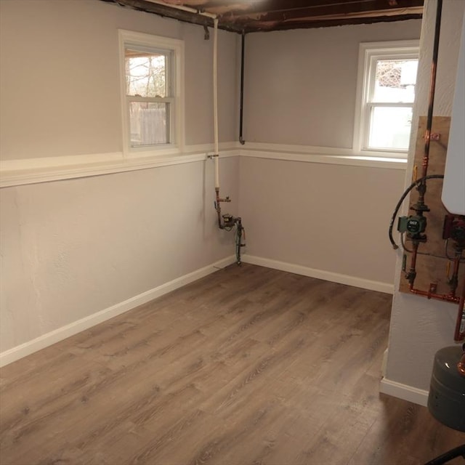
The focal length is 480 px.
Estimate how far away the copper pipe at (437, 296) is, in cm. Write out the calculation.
Endpoints: (409, 287), (460, 297)
Real size: about 27.2 cm
Size in the image = sqrt((460 - 409)^2 + (297 - 287)^2) = 52 px
Distance = focal length * real size / size in the image = 480 * 27.2 / 52 = 251.1 cm
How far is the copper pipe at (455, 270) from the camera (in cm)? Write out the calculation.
Endpoints: (458, 250), (451, 295)
Real size: about 23.3 cm
Size in the image = sqrt((458 - 451)^2 + (295 - 250)^2) = 46 px
Distance = focal length * real size / size in the image = 480 * 23.3 / 46 = 243.1 cm
